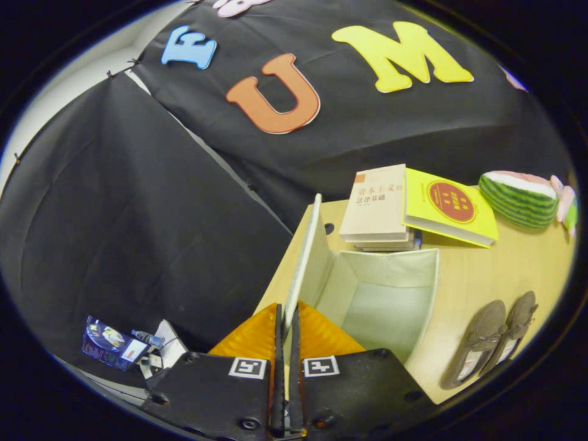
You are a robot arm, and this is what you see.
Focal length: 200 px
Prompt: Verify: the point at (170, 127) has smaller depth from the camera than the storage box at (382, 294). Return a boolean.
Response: false

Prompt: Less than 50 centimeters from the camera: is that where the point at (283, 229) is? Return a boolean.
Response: false

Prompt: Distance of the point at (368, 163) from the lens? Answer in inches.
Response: 25.8 inches

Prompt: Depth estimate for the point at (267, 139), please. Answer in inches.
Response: 29.5 inches

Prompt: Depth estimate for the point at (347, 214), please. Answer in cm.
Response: 52.8 centimeters

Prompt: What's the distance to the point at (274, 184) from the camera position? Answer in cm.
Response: 94.1 centimeters

